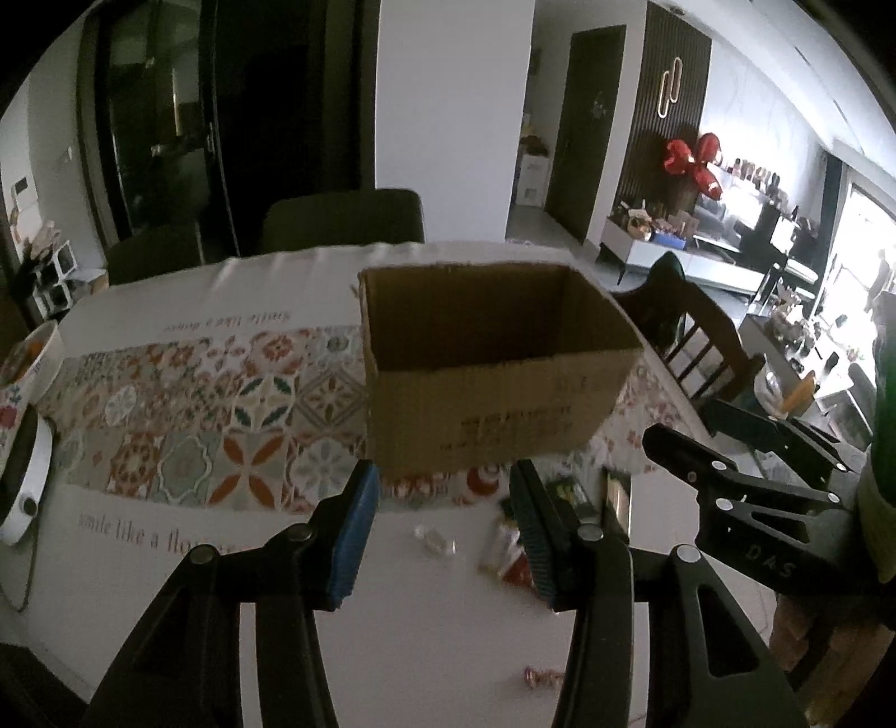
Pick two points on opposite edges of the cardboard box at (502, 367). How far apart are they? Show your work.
Actual size ≈ 20.0 cm
Edges: (497, 263), (507, 461)
Size in the image = √((507 − 497)² + (461 − 263)²) = 198 px
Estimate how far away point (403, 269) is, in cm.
31.4
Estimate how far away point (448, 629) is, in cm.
22.9
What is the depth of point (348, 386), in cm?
40.8
